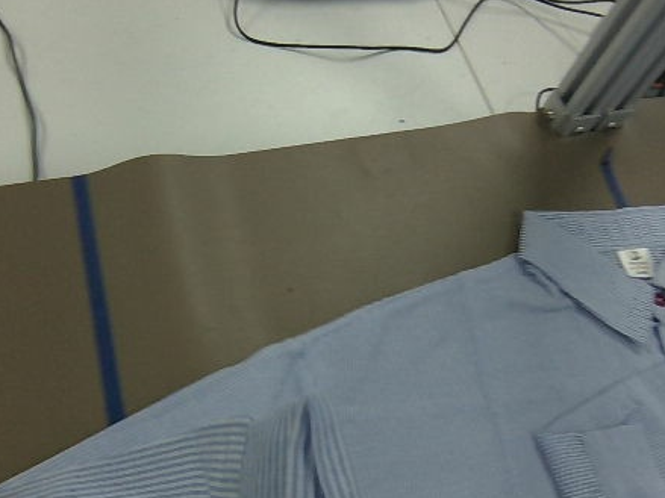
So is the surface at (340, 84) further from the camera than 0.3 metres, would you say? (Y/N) Y
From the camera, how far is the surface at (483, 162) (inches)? I'd estimate 21.7 inches.
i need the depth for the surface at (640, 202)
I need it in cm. 56.3 centimetres or so.
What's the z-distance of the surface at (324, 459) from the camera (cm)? Close to 20.5 centimetres.
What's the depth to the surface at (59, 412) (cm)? It's 39.8 centimetres away.
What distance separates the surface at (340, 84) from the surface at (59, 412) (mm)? It comes to 440 millimetres.
